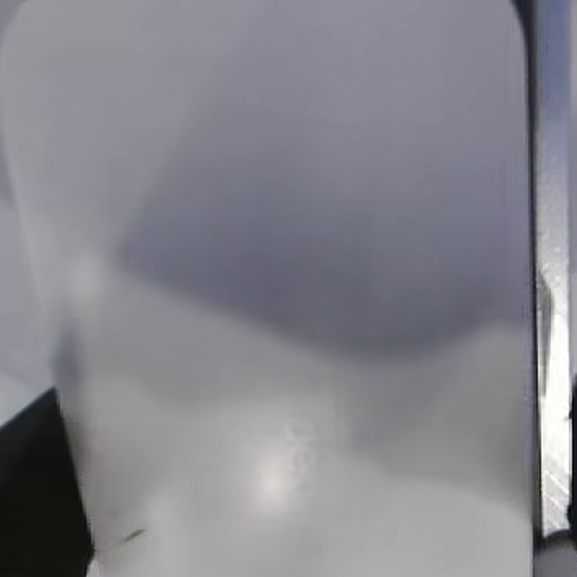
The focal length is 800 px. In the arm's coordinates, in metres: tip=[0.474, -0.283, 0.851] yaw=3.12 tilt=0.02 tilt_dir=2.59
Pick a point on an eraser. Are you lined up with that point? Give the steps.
Eraser: pixel (276, 258)
Spot straight below the gripper: (335, 426)
Error right in the picture ≈ -0.008 m
Error up in the picture ≈ 0.033 m
Picture right, in the arm's axes = (cos(yaw), sin(yaw)) = (cos(3.12), sin(3.12)) = (-1.000, 0.022)
Picture up, in the arm's axes = (-sin(yaw), cos(yaw)) = (-0.022, -1.000)
Move = error right · picture right + error up · picture up = -0.008 · (-1.000, 0.022) + 0.033 · (-0.022, -1.000) = (0.007, -0.033) m
New position = tip + move = (0.474, -0.283) + (0.007, -0.033) = (0.481, -0.316) m
Distance to move = √(0.007² + (-0.033)²) = 0.034 m
Lined up (within 0.02 m)? 0.034 ≥ 0.02, so no
